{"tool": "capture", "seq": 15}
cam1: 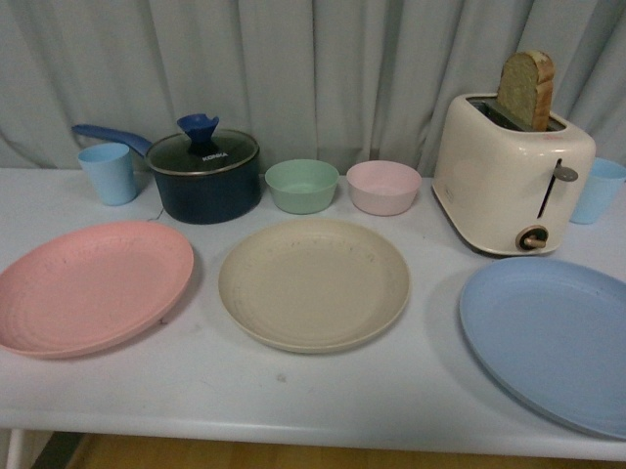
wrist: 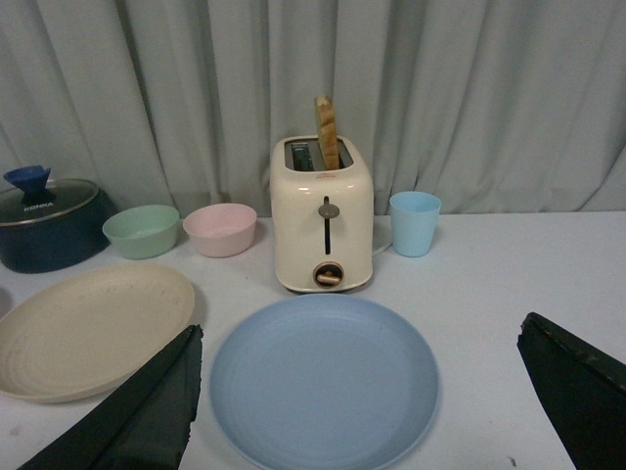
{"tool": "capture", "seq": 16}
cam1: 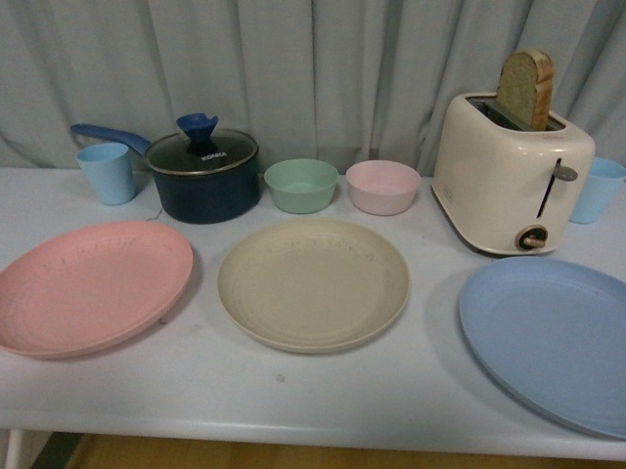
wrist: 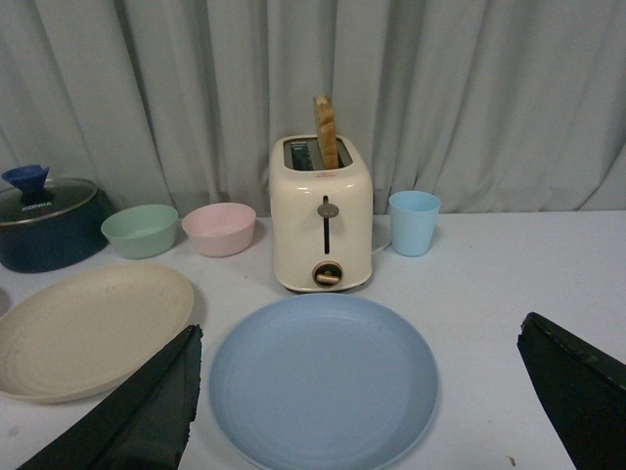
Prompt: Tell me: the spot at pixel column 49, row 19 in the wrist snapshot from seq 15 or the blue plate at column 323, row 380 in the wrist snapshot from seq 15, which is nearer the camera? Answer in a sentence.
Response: The blue plate at column 323, row 380 in the wrist snapshot from seq 15 is closer to the camera.

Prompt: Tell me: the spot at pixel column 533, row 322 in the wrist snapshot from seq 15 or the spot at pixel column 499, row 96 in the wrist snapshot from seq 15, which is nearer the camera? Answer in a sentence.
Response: That would be the spot at pixel column 533, row 322 in the wrist snapshot from seq 15.

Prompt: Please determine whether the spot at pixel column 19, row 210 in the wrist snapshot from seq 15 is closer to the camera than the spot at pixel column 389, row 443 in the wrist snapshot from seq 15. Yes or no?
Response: No

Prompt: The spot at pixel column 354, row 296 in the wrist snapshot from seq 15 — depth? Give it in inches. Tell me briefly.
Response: It's roughly 20.6 inches from the lens.

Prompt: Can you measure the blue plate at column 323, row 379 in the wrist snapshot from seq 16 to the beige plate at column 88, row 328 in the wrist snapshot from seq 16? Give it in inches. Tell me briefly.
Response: Close to 11.5 inches.

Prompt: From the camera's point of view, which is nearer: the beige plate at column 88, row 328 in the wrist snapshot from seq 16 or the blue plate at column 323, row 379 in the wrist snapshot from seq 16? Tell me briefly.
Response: The blue plate, by the look of it.

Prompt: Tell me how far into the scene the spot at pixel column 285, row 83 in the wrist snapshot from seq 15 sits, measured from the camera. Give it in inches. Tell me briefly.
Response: 22.7 inches from the camera.

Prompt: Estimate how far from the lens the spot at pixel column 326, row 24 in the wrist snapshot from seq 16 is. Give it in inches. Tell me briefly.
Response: Looks like 21.3 inches.

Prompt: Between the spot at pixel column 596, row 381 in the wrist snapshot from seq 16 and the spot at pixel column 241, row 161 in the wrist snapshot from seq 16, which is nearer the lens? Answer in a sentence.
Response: The spot at pixel column 596, row 381 in the wrist snapshot from seq 16 is the nearer one.

